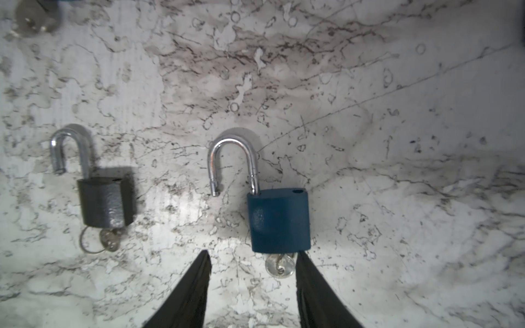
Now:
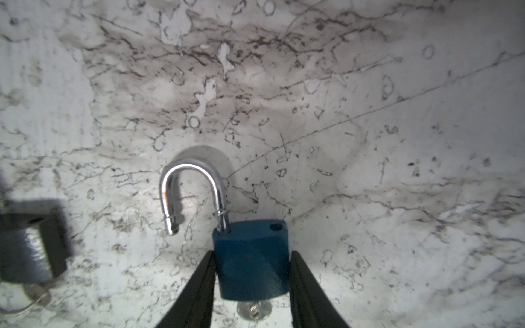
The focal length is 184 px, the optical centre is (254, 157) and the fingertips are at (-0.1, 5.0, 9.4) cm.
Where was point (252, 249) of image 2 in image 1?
[278, 207]
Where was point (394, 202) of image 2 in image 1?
[399, 176]
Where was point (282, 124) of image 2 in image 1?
[302, 108]
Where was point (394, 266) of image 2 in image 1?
[403, 236]
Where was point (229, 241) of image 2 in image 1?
[259, 199]
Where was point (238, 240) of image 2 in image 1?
[267, 199]
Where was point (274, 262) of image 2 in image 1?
[296, 219]
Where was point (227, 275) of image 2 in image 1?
[257, 229]
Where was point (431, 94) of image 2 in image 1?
[426, 83]
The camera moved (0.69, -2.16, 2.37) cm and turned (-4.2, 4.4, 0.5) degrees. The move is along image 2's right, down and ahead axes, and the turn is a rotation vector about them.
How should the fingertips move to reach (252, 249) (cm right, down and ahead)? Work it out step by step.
Same point in image 1: (278, 207)
Lens distortion: small
Without the rotation = (278, 207) rotated by (4.2, -4.4, -0.5) degrees = (264, 192)
Shift in y = 192 - 249 = -57 px
Pixels from centre = 192 - 157 = 35 px
Depth = (focal length · move down - pixels from centre · move ahead) / shift = (184 · (-2.16) - 35 · 2.37) / (-57) = (-397.44 - 82.95) / (-57) = -480.39 / (-57) = 8.4 cm
Right of the camera ≈ -0.1 cm
Down from the camera ≈ 4.0 cm
From the fingertips = (right, down, depth) - fingertips = (-0.1, 4.0, 8.4) - (-0.1, 5.0, 9.4) = (0.0, -1.0, -1.0) cm
Between the fingers? maybe
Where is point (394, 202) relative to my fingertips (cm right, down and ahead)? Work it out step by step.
Same point in image 1: (399, 176)
Lens distortion: small
Without the rotation = (399, 176) rotated by (4.2, -4.4, -0.5) degrees = (377, 161)
Shift in y = 161 - 202 = -41 px
Pixels from centre = 161 - 157 = 4 px
Depth = (focal length · move down - pixels from centre · move ahead) / shift = (184 · (-2.16) - 4 · 2.37) / (-41) = (-397.44 - 9.48) / (-41) = -406.92 / (-41) = 9.9 cm
Right of the camera = (x - centre x) · depth / focal length = (394 - 254) · 9.9 / 184 = 7.5 cm
Down from the camera = (y - centre y) · depth / focal length = (202 - 157) · 9.9 / 184 = 2.4 cm
From the fingertips = (right, down, depth) - fingertips = (7.5, 2.4, 9.9) - (-0.1, 5.0, 9.4) = (7.6, -2.6, 0.5) cm
Between the fingers? no
